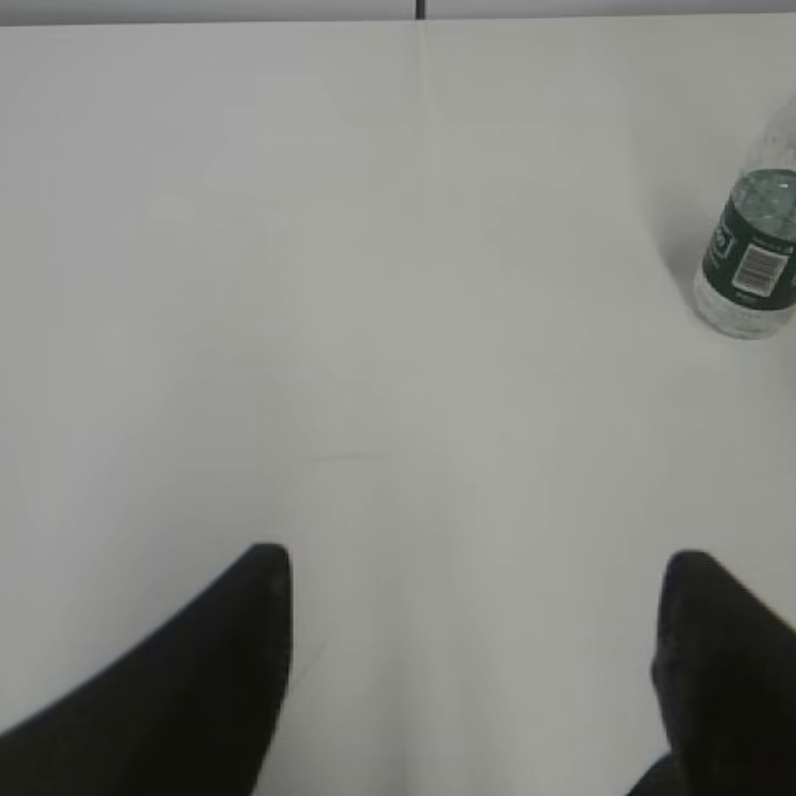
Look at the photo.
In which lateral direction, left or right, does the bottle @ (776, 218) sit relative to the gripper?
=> Right
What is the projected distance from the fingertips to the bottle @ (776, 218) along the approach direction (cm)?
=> 30.0 centimetres
